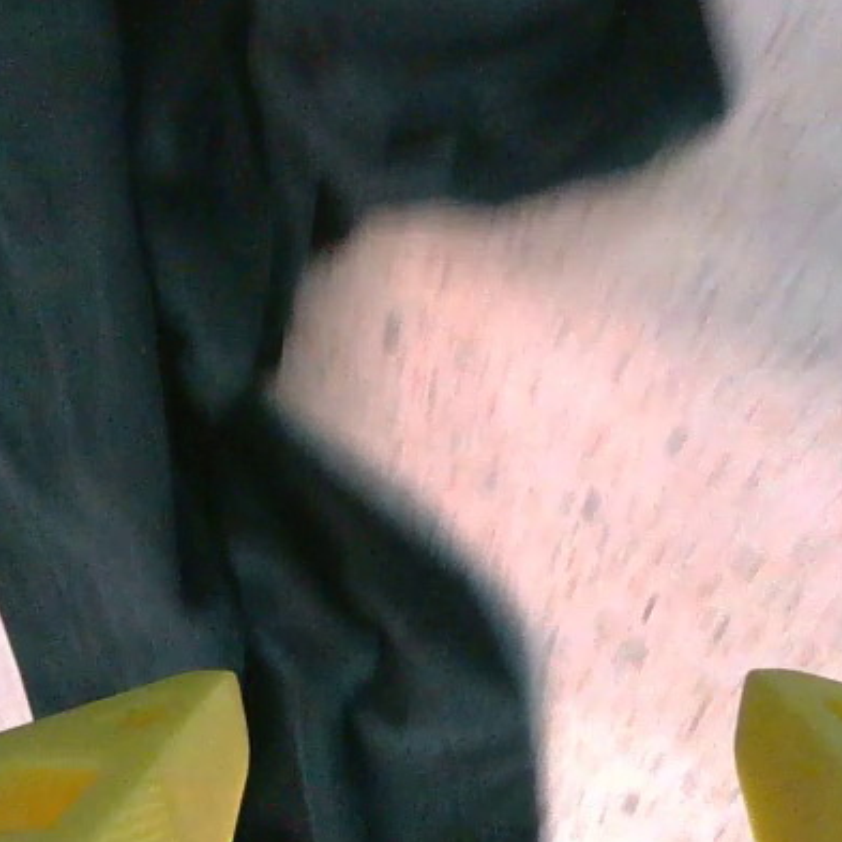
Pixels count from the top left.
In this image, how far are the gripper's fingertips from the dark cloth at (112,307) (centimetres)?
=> Something like 14.0 cm.
